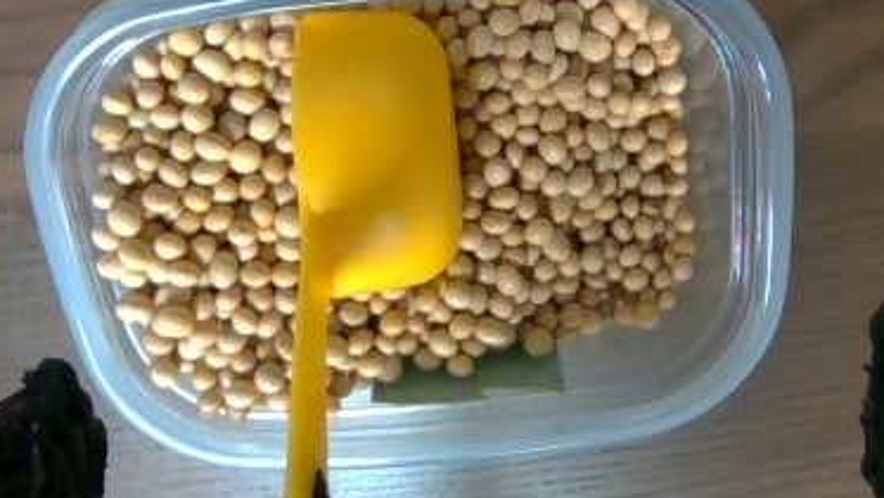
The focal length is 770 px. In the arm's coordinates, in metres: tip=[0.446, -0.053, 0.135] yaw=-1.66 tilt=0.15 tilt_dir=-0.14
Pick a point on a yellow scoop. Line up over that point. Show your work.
Yellow scoop: at (375, 152)
Going straight down, the gripper lands at: (454, 214)
Offset right in the picture: about -0.015 m
Offset up in the picture: about 0.014 m
Picture right, in the arm's axes = (cos(yaw), sin(yaw)) = (cos(-1.66), sin(-1.66)) = (-0.089, -0.996)
Picture up, in the arm's axes = (-sin(yaw), cos(yaw)) = (0.996, -0.089)
Move = offset right * picture right + offset up * picture up = -0.015 * (-0.089, -0.996) + 0.014 * (0.996, -0.089) = (0.015, 0.014) m
Goal = tip + move = (0.446, -0.053) + (0.015, 0.014) = (0.461, -0.039) m
Distance to move = sqrt(0.015^2 + 0.014^2) = 0.021 m
Already lined up (within 0.02 m)? 0.021 >= 0.02, so no
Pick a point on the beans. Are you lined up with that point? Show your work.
Beans: at (569, 164)
Going straight down, the gripper lands at: (454, 214)
Offset right in the picture: about 0.028 m
Offset up in the picture: about 0.002 m
Picture right, in the arm's axes = (cos(yaw), sin(yaw)) = (cos(-1.66), sin(-1.66)) = (-0.089, -0.996)
Picture up, in the arm's axes = (-sin(yaw), cos(yaw)) = (0.996, -0.089)
Move = offset right * picture right + offset up * picture up = 0.028 * (-0.089, -0.996) + 0.002 * (0.996, -0.089) = (-0.001, -0.028) m
Goal = tip + move = (0.446, -0.053) + (-0.001, -0.028) = (0.445, -0.081) m
Distance to move = sqrt((-0.001)^2 + (-0.028)^2) = 0.028 m
Lined up (within 0.02 m)? 0.028 >= 0.02, so no
